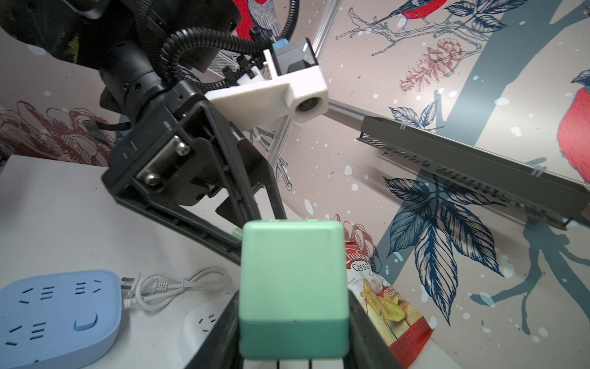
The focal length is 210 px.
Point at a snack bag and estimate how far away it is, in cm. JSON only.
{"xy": [402, 326], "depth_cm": 44.5}
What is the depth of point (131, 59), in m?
0.167
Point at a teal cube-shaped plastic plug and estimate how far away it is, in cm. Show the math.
Pixel: (293, 288)
Endpoints: (240, 290), (347, 289)
Span in the image = sqrt((347 - 240)^2 + (290 - 289)^2) = 107 px
True span ≈ 3.9 cm
Distance from the camera = focal length * true span / span in the image = 210 * 3.9 / 107 = 7.7 cm
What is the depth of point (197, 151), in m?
0.107
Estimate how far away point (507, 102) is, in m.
0.492
